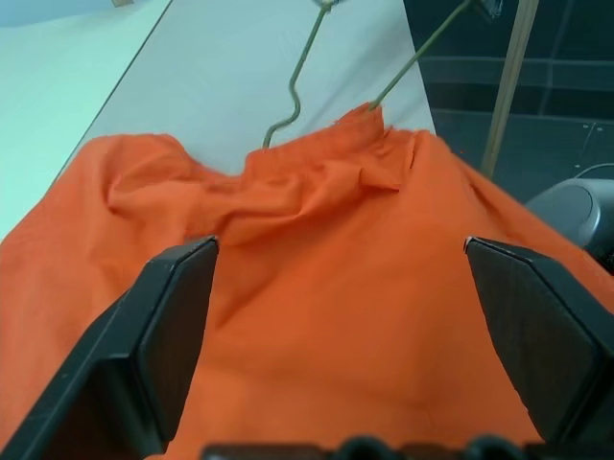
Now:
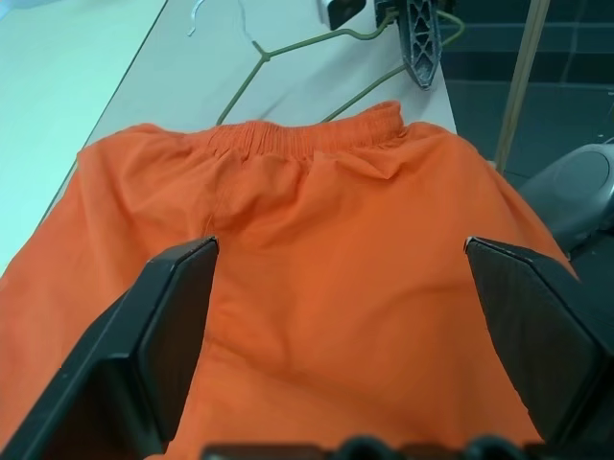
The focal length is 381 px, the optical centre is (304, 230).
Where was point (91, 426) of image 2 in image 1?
on the gripper
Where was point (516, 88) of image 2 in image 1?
[499, 120]
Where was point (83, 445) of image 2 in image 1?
on the gripper
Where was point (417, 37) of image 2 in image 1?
moved
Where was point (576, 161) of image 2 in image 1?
[561, 194]
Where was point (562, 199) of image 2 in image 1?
hidden
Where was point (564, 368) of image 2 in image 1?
on the gripper
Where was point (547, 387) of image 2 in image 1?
on the gripper
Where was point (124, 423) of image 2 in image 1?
on the gripper
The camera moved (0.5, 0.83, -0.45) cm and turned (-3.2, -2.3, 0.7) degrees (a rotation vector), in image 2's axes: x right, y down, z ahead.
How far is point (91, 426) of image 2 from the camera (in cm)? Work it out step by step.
Match in image 1: it moves with the camera, so can't triangulate
Estimated depth ≈ 5.7 cm
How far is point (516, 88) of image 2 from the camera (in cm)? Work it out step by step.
Match in image 1: (499, 120)
Lens distortion: small
With the camera's turn undone = (499, 120) rotated by (3.2, 2.3, -0.7) degrees = (521, 91)
Disparity in x = 521 - 516 = 5 px, too small to triangulate
Estimated depth ≈ 73.3 cm
